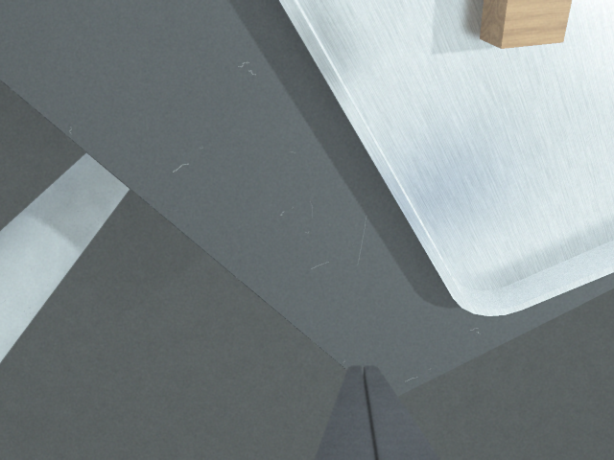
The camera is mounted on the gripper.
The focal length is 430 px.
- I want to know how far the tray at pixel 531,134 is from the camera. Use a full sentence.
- Along the camera's viewing axis, the tray at pixel 531,134 is 0.216 metres out.
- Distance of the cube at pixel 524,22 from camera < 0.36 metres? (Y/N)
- Y
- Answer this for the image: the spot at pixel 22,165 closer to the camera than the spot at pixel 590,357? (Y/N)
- Y
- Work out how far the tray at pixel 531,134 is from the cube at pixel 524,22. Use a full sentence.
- Taking depth into account, the tray at pixel 531,134 and the cube at pixel 524,22 are 0.067 metres apart.
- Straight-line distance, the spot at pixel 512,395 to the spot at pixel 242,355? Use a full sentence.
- The actual distance between the spot at pixel 512,395 and the spot at pixel 242,355 is close to 0.937 metres.
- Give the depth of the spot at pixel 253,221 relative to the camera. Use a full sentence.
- Relative to the camera, the spot at pixel 253,221 sits at a depth of 0.246 metres.
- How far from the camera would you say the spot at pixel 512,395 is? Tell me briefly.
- The depth of the spot at pixel 512,395 is 1.465 metres.
